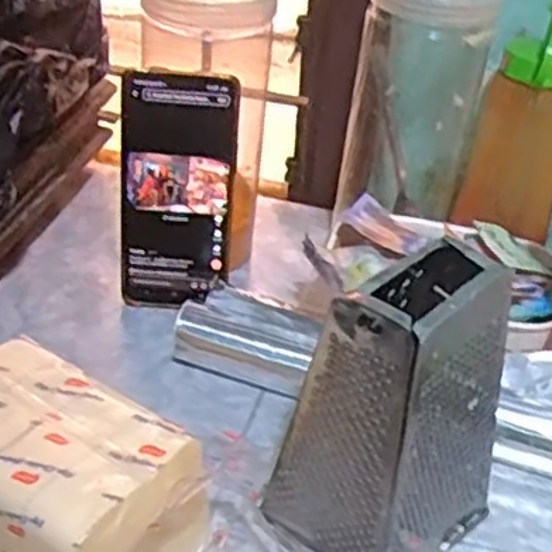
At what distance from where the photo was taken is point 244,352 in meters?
0.550

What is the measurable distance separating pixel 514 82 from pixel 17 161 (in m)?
0.351

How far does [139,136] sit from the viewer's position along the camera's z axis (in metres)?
0.593

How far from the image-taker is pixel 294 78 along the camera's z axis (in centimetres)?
80.8

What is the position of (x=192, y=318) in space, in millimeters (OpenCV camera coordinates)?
(-55, 29, 554)

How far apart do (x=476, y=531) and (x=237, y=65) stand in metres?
0.471

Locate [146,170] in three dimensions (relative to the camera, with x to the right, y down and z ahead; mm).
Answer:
(-89, -71, 578)

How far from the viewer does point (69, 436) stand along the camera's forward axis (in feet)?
1.324

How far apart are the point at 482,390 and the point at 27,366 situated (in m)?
0.236

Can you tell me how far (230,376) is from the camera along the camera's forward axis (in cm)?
56.3

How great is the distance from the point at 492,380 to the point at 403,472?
0.070 meters

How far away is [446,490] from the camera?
436 millimetres

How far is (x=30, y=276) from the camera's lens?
0.636m

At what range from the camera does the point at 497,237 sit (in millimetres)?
614

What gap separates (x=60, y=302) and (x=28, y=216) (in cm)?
8.5

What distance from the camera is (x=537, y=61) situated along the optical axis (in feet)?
1.919

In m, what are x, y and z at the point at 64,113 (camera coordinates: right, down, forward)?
(-0.162, -0.122, 0.651)
